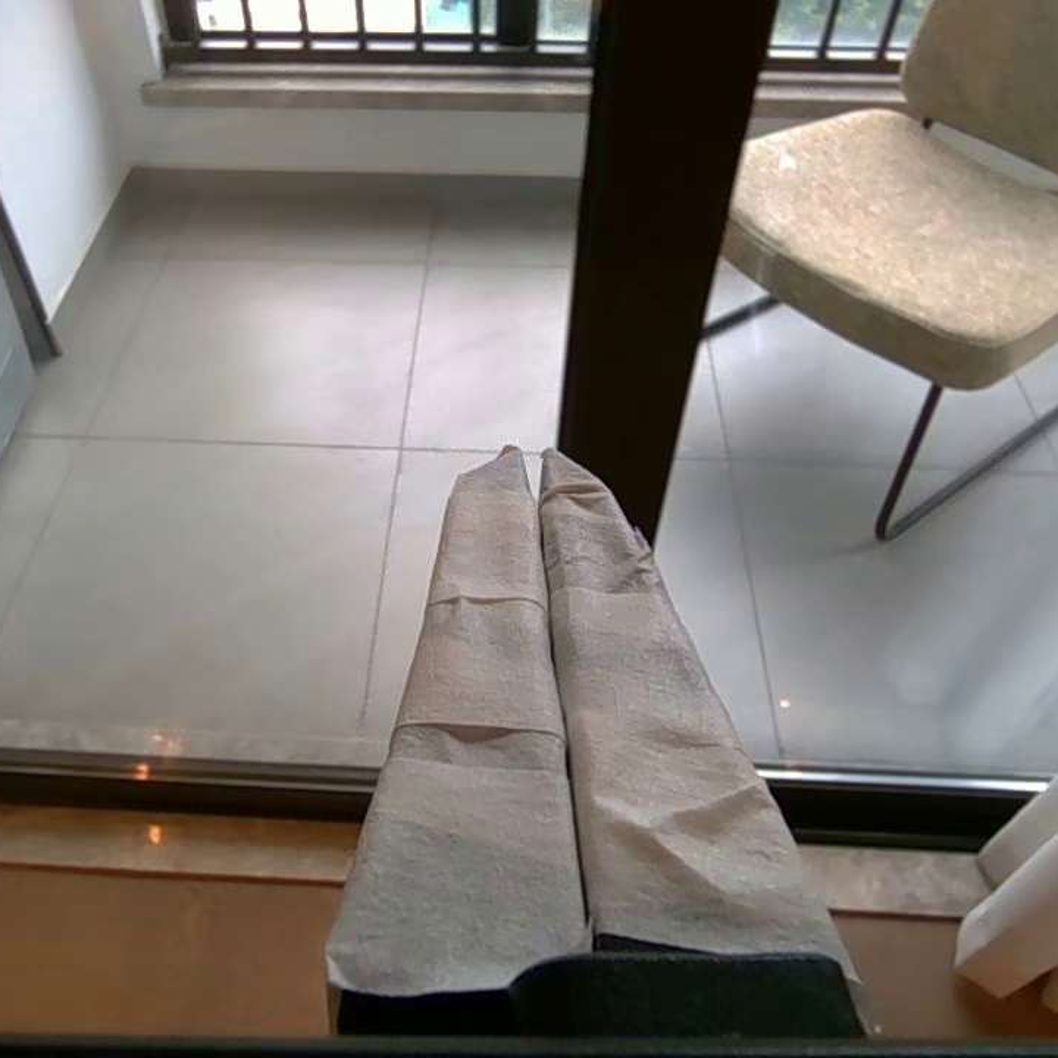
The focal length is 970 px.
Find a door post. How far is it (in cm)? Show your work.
Position in the image: (656, 222)
Edge pixels: (576, 243), (716, 272)
Size in pixels = √((716 − 576)² + (272 − 243)²) = 143 px
Actual size ≈ 9.3 cm
Depth = focal length × actual size / size in pixels = 970 × 9.3 / 143 = 63.1 cm
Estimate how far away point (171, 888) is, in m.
1.180
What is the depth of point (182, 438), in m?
1.639
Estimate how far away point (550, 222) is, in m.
1.986
